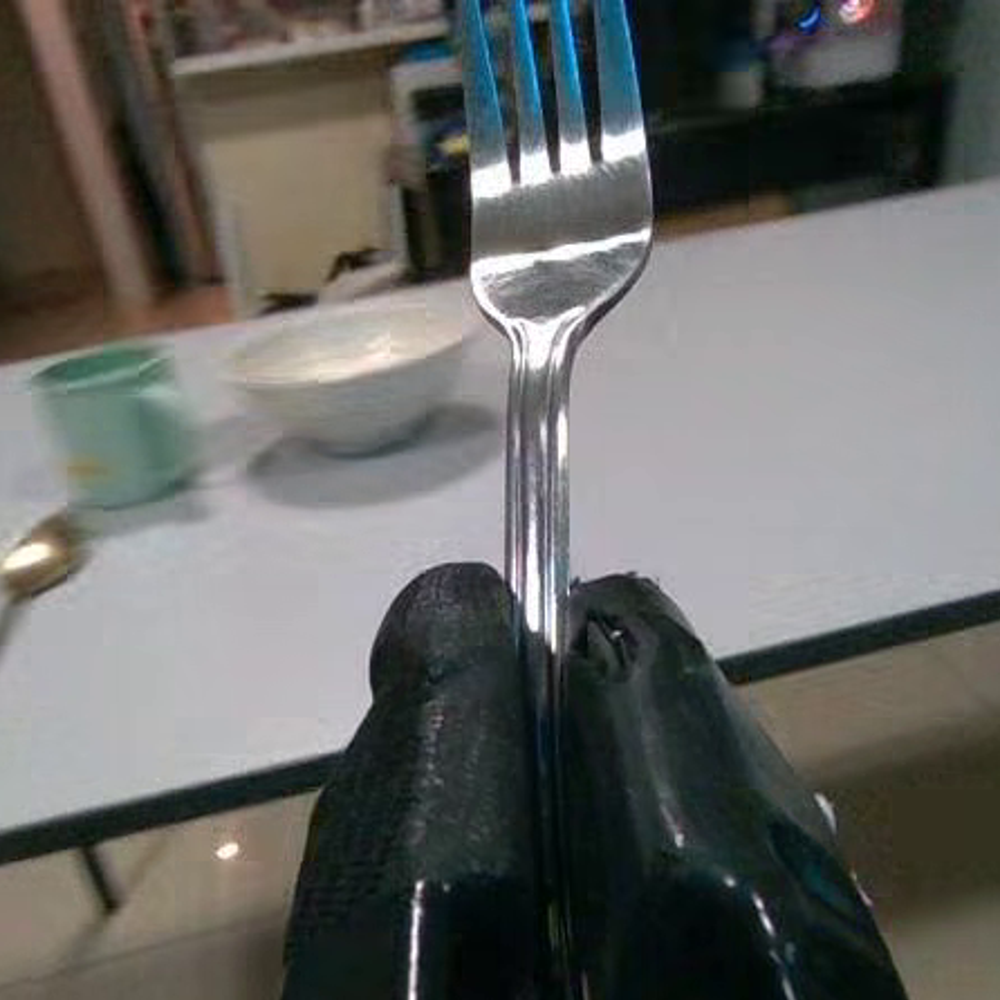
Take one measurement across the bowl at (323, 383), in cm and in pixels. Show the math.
Real span ≈ 12.0 cm
Endpoints: (246, 394), (459, 364)
Span in pixels = √((459 - 246)² + (394 - 364)²) = 215 px
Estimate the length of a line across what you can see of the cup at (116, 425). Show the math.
Real span ≈ 7.1 cm
Endpoints: (61, 445), (184, 402)
Span in pixels = √((184 - 61)² + (445 - 402)²) = 130 px
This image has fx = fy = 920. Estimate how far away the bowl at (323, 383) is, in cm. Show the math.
Depth = focal length × real span / span in pixels = 920 × 12.0 / 215 = 51.3 cm
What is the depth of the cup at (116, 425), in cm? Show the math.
Depth = focal length × real span / span in pixels = 920 × 7.1 / 130 = 50.2 cm
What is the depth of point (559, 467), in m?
0.11
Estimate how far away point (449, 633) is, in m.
0.08
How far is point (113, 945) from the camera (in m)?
1.05
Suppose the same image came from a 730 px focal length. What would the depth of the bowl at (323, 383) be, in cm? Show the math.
Depth = focal length × real span / span in pixels = 730 × 12.0 / 215 = 40.7 cm
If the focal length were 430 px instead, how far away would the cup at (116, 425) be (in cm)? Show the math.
Depth = focal length × real span / span in pixels = 430 × 7.1 / 130 = 23.5 cm
